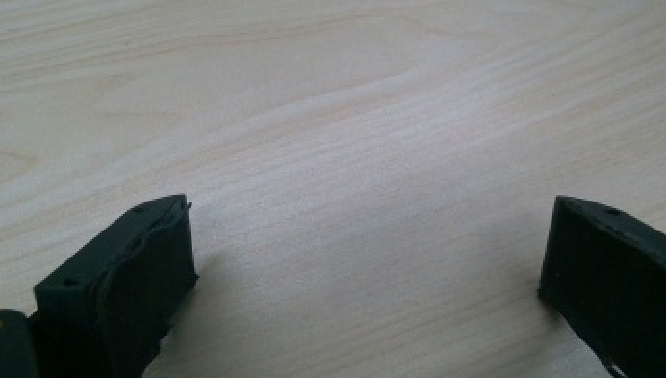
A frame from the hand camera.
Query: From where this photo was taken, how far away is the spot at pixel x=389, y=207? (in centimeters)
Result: about 11.1 cm
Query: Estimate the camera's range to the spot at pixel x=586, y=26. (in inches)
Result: about 5.6 in
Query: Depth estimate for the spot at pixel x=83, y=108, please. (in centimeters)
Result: about 12.7 cm
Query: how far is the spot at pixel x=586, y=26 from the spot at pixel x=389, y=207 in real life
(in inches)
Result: about 3.9 in
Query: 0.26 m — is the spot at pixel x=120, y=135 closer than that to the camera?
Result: yes
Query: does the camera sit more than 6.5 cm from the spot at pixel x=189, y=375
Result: yes
